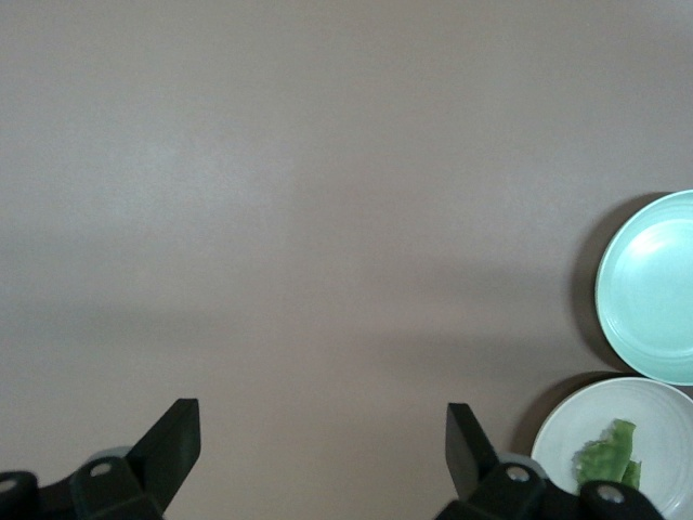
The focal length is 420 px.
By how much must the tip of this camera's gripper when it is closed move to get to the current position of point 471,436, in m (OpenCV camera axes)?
(0.047, -0.011, -0.038)

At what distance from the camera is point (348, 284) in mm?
432

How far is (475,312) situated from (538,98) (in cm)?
22.6

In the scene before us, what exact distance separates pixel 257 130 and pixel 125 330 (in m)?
0.247

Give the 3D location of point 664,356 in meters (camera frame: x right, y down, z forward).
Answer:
(0.328, 0.096, 0.434)

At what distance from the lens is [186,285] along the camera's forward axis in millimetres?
429

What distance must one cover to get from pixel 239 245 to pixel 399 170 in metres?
0.178

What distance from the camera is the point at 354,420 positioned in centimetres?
44.6

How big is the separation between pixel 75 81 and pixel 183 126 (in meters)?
0.113

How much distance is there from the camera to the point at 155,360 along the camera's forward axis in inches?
17.16

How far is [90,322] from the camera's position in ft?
1.414

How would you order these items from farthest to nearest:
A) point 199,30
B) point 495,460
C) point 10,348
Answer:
point 10,348, point 199,30, point 495,460

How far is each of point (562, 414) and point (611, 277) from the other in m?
0.151

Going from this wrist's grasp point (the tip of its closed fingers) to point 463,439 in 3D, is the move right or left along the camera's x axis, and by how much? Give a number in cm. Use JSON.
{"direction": "right", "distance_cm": 4.4}

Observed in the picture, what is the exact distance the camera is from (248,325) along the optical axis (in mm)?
434

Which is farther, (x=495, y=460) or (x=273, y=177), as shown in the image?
(x=273, y=177)

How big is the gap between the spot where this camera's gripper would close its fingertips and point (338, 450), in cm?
31.6

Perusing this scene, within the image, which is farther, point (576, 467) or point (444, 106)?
point (576, 467)

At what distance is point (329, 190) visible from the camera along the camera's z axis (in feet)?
1.387

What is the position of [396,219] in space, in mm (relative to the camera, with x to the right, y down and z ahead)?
(48, -46, 427)

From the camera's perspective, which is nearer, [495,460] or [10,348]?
[495,460]

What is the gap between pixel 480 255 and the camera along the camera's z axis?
43.2 cm

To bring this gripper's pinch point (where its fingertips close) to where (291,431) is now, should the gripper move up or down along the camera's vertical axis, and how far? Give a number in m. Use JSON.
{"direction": "down", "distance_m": 0.116}

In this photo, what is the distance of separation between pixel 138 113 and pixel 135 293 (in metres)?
0.180

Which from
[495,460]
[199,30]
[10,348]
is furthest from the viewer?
[10,348]

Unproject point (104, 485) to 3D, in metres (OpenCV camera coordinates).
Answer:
(-0.060, 0.054, 0.101)

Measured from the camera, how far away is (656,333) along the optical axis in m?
0.436
